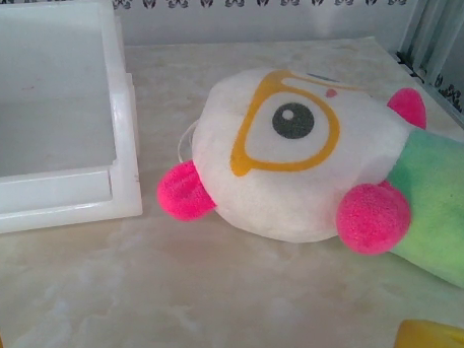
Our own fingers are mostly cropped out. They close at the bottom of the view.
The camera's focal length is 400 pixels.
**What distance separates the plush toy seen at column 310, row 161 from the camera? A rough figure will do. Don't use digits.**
nineteen centimetres

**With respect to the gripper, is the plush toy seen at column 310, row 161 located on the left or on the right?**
right

